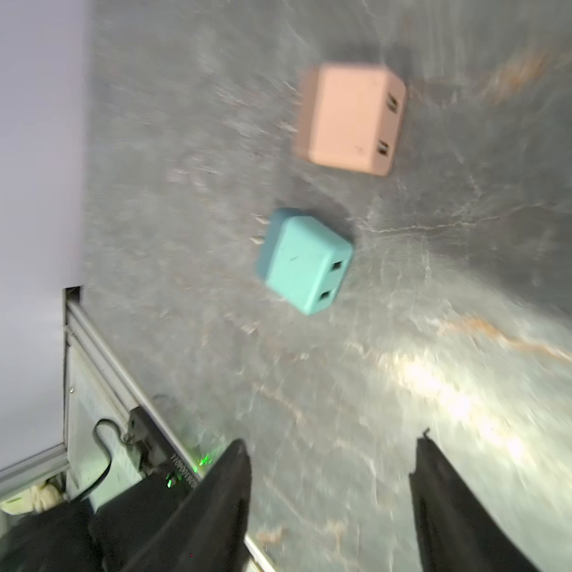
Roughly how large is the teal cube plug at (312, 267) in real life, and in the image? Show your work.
Physical size ≈ 4.8 cm
Edges: (266, 236), (339, 286)
Size in the image = √((339 - 266)² + (286 - 236)²) = 88 px
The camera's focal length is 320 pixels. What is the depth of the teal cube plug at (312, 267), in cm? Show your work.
Distance = focal length · physical size / size in the image = 320 · 4.8 / 88 = 17.5 cm
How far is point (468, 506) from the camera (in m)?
0.071
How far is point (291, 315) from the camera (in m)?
0.210
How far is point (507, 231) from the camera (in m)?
0.135
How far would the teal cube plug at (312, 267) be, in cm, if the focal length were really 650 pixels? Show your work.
Distance = focal length · physical size / size in the image = 650 · 4.8 / 88 = 35.5 cm
